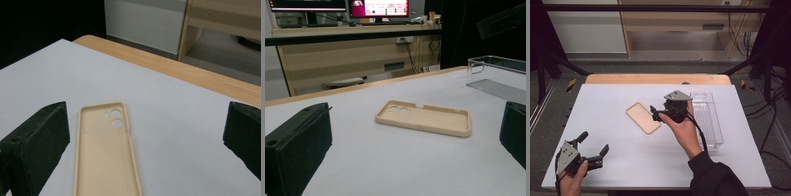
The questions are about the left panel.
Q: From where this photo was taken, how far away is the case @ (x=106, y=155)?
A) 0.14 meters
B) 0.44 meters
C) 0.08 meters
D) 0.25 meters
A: D
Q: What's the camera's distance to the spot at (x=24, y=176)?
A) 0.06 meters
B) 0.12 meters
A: A
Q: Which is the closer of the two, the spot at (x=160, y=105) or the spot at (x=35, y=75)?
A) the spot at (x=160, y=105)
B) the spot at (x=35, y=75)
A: A
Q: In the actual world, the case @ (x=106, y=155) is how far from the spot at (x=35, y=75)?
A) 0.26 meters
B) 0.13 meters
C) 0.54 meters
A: A
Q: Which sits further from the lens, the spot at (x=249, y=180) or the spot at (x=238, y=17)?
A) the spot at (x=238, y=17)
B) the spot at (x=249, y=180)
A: A
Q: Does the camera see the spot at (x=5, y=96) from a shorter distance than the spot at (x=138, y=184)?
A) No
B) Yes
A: A
